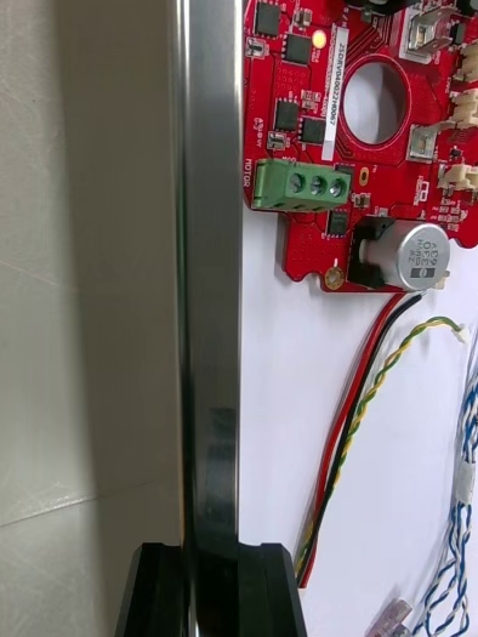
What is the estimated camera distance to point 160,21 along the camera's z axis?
10.3 centimetres

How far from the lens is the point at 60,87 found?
95 millimetres

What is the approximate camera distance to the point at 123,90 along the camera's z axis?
0.334 feet

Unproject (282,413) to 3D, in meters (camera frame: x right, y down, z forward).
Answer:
(0.014, 0.030, 0.155)

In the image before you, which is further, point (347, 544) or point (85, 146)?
point (347, 544)

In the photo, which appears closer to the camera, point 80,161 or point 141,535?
point 80,161

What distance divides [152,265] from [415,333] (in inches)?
3.95

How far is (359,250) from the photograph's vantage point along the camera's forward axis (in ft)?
0.45

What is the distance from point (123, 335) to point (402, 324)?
0.322 ft

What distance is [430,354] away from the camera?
0.578 ft

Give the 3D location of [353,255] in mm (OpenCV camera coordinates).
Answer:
(33, -18, 139)

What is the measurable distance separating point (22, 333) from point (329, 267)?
3.34 inches

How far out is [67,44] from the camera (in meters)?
0.09

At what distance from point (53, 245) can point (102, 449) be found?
0.05 meters

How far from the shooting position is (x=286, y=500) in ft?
0.53

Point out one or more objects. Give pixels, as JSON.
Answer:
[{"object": "metal tray", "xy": [206, 239]}]

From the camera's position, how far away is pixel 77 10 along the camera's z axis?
0.307 ft

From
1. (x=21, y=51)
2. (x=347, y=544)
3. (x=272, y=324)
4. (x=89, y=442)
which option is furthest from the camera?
(x=347, y=544)
